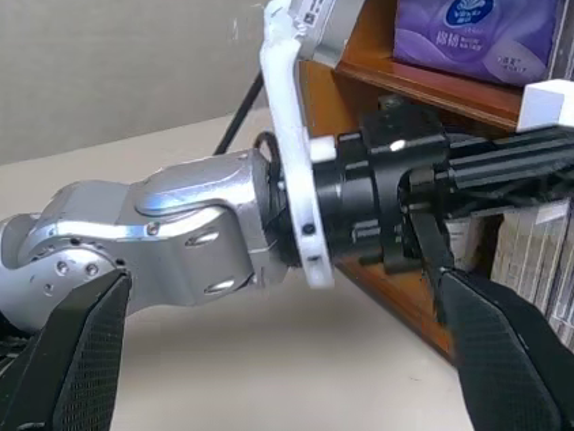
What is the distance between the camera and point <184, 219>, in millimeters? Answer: 196 mm.
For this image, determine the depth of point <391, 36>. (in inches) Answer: 14.8 in.
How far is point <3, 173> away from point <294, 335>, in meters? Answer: 0.491 m.
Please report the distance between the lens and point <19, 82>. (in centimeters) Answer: 84.7 cm.
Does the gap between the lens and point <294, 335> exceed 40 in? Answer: No.
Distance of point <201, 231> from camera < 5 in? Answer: No.
